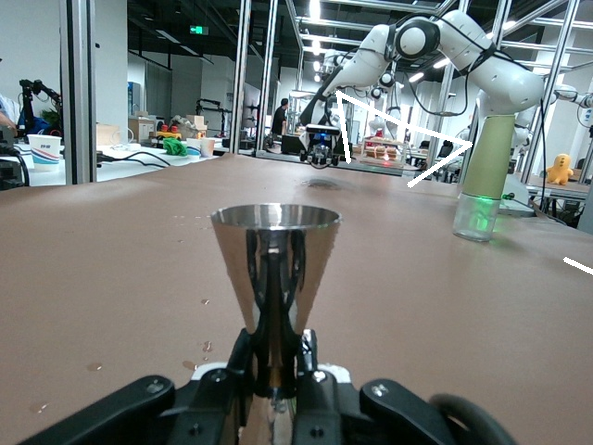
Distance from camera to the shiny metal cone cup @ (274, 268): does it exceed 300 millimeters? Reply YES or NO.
NO.

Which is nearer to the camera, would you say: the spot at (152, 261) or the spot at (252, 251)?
spot at (252, 251)

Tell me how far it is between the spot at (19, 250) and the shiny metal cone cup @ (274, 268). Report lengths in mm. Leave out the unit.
409

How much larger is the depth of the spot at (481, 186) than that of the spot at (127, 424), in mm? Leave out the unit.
574

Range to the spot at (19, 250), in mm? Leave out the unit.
390

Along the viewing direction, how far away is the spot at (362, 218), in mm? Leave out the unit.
768

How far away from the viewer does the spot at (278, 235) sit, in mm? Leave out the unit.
108

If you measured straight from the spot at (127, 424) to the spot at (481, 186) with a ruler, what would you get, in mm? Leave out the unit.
706

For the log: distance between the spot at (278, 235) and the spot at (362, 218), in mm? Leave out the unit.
675

